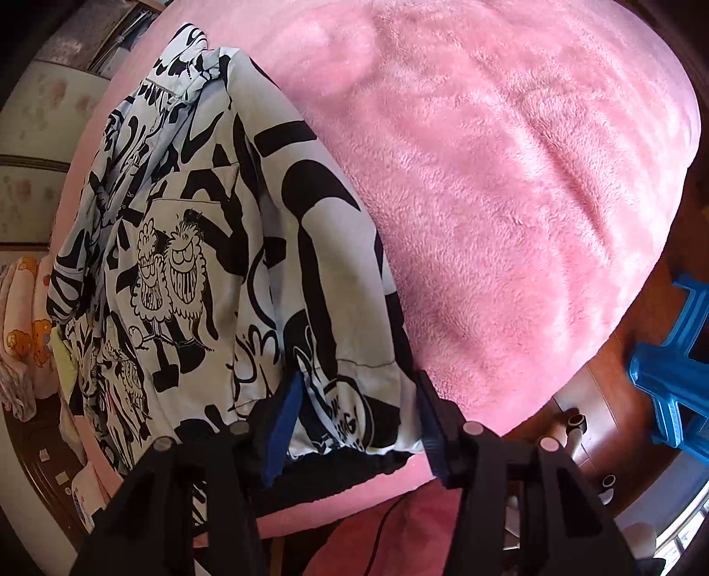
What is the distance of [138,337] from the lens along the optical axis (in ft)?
0.527

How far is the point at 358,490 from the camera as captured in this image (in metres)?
0.138

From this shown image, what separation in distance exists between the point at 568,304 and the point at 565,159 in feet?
0.214

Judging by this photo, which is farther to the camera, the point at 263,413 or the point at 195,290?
the point at 195,290

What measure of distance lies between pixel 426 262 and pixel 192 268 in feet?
0.435

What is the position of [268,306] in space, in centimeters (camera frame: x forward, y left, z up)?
(11.5, 3.8, -0.1)

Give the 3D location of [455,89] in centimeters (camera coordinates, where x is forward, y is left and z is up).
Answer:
(9.2, -4.8, 10.2)

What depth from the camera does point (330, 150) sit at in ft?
0.383

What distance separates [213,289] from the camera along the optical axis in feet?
0.447

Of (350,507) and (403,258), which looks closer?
(403,258)

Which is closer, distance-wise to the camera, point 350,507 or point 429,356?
point 429,356

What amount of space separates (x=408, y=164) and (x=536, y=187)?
0.186ft

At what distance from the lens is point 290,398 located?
100mm

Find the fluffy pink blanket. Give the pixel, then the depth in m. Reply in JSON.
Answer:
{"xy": [510, 177], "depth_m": 0.090}

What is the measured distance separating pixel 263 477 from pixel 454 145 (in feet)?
0.462

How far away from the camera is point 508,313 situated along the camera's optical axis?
97 mm

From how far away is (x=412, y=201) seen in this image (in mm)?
105

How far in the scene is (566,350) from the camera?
0.101m

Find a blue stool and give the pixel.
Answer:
(674,363)
